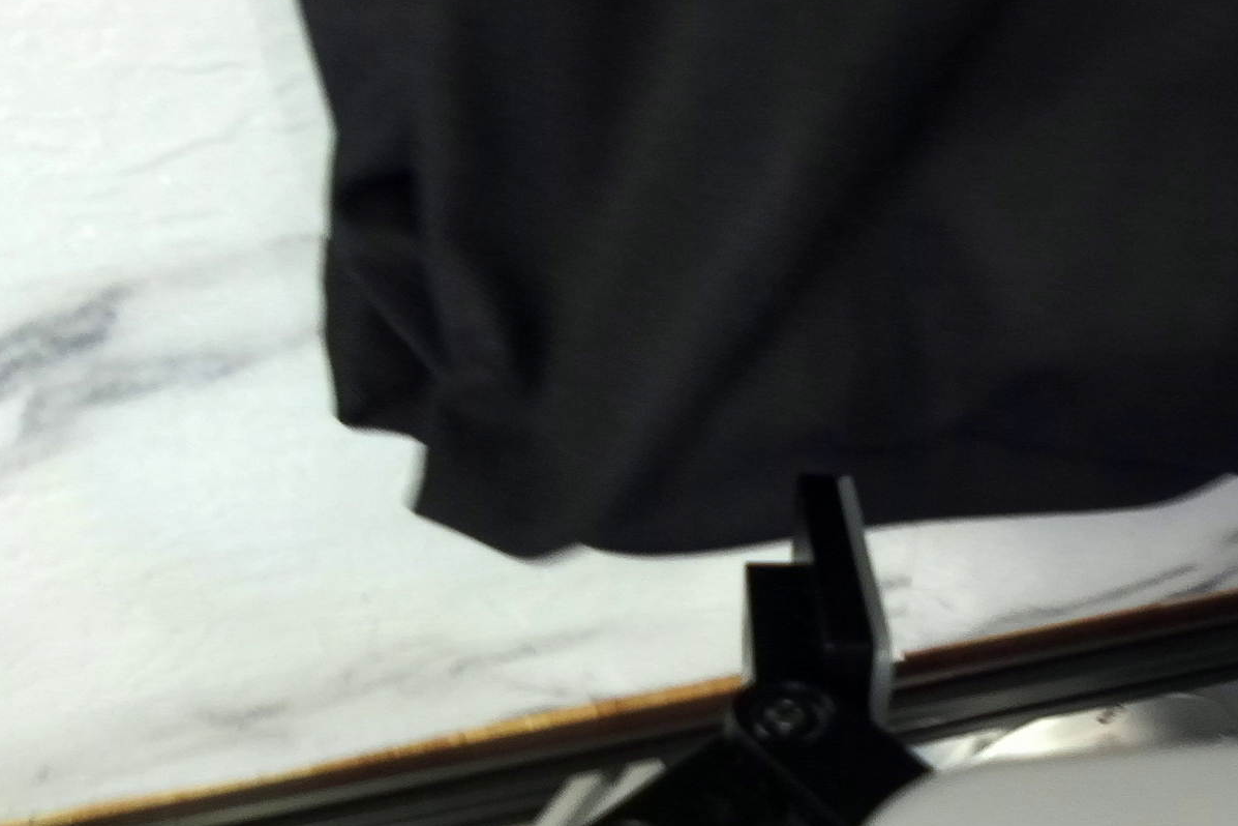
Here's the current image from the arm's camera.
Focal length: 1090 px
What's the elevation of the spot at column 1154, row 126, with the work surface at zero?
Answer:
It's 1.5 centimetres up.
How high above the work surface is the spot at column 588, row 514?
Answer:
Its height is 1.8 centimetres.
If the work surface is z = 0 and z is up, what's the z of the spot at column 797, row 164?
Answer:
It's 2.1 centimetres up.
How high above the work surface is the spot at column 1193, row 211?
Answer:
It's 1.9 centimetres up.
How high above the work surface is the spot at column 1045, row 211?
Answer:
It's 1.5 centimetres up.
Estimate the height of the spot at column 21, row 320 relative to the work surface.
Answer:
Its height is 0.0 centimetres.
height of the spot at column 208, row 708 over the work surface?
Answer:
Its height is 0.0 centimetres.
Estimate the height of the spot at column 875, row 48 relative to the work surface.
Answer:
Its height is 1.9 centimetres.
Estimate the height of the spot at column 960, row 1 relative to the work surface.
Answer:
Its height is 1.6 centimetres.
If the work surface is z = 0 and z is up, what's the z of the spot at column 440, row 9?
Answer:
Its height is 1.5 centimetres.
